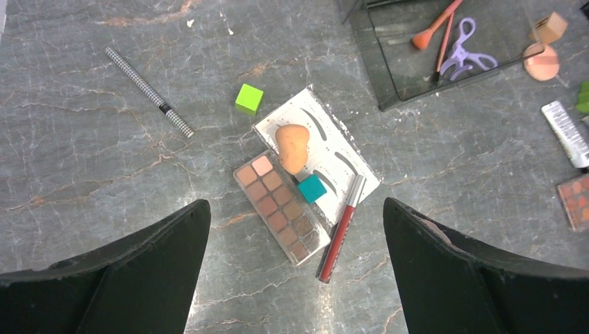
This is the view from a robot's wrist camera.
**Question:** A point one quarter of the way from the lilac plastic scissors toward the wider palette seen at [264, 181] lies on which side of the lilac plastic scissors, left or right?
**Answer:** Left

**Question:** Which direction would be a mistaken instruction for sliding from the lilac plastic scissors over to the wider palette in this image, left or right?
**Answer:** Right

